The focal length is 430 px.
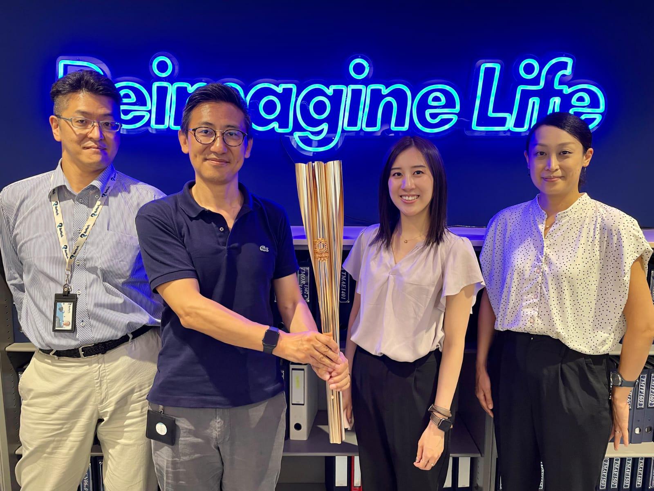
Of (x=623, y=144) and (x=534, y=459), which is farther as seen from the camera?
(x=623, y=144)

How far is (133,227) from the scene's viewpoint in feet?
5.27

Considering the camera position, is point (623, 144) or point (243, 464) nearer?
point (243, 464)

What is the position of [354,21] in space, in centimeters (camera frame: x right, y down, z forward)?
(15, -125, 241)

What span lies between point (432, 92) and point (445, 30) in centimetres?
36

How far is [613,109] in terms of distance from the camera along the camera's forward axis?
2473mm

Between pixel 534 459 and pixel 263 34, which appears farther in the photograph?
pixel 263 34

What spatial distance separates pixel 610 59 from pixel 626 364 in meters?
1.78

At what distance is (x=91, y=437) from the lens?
1.61 m

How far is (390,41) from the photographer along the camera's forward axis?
95.1 inches

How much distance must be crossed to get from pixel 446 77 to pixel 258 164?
1187 millimetres

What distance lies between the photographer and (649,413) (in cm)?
207

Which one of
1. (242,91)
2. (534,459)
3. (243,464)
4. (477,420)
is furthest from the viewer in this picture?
(242,91)

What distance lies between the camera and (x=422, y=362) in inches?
60.9

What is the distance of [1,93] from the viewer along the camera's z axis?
2.41 metres

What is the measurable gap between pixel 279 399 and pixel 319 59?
6.09ft

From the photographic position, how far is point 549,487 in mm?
1578

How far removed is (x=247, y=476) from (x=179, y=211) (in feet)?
2.83

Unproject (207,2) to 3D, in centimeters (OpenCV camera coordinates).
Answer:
(-66, -134, 238)

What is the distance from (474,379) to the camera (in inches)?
85.3

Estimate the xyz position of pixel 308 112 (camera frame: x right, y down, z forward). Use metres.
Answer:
(-0.10, -0.75, 2.43)

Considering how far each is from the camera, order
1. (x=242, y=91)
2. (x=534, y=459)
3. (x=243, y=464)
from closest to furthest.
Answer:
(x=243, y=464) < (x=534, y=459) < (x=242, y=91)

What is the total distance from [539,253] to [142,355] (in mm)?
1519
